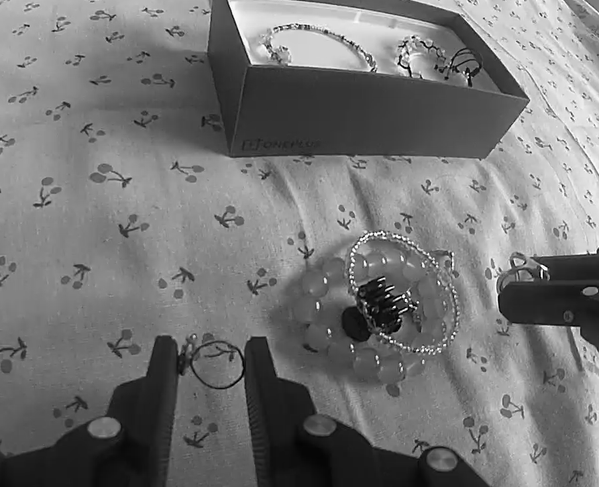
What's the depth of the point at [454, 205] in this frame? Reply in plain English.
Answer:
0.217 metres from the camera.
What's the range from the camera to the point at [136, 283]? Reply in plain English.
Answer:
0.146 metres, roughly.
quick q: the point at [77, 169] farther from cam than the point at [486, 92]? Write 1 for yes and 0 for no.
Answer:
0
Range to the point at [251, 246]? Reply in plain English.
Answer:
Estimated at 0.169 metres.
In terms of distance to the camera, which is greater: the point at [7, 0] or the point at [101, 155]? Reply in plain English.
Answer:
The point at [7, 0], I'd say.
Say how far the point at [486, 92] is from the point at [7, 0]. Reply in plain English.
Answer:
Roughly 0.345 metres.
